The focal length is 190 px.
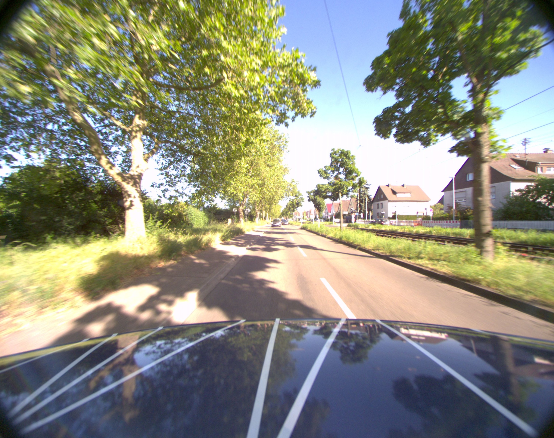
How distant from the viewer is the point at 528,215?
20.2 m

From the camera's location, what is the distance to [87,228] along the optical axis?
38.2ft

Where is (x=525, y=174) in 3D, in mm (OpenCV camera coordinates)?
(33356, -6317, 26243)

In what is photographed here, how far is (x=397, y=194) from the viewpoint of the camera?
54.3m

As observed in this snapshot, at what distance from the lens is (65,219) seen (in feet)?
30.0

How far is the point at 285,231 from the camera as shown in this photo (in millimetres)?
26499

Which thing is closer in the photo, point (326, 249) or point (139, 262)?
point (139, 262)

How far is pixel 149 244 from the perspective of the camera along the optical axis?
22.0 feet

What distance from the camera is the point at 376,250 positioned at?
8569 millimetres

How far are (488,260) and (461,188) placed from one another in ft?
123

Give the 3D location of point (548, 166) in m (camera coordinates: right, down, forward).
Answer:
(36.50, -7.37, 26.28)

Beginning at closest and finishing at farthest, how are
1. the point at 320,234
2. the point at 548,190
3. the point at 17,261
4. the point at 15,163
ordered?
the point at 17,261 → the point at 15,163 → the point at 320,234 → the point at 548,190

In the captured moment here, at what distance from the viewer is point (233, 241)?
13.7 meters

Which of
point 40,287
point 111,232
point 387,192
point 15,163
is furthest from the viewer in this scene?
point 387,192

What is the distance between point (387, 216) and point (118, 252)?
59856mm

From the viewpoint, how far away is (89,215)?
10304 mm

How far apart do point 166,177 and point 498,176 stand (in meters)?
40.1

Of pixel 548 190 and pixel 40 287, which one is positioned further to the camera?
pixel 548 190

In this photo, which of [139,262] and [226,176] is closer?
[139,262]

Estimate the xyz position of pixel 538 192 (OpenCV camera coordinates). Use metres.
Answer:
(28.65, -3.14, 21.41)

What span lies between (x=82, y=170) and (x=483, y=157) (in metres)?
15.8

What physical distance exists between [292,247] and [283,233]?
11.2 metres

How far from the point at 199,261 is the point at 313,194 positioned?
2005 cm
